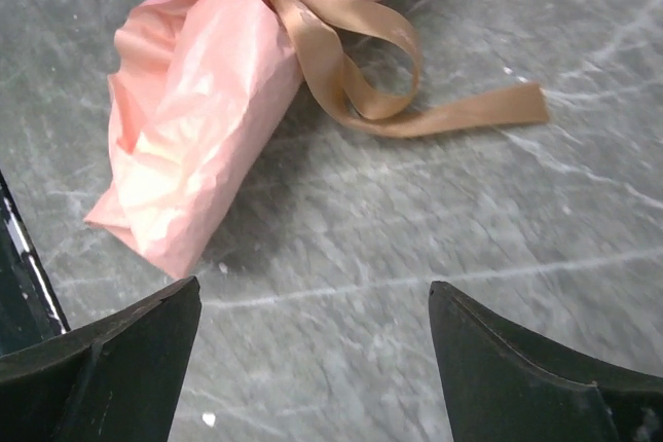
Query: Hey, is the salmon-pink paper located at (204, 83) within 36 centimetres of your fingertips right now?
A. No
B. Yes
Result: B
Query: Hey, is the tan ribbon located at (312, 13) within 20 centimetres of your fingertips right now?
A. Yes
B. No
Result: A
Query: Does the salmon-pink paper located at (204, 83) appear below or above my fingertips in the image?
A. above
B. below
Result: A
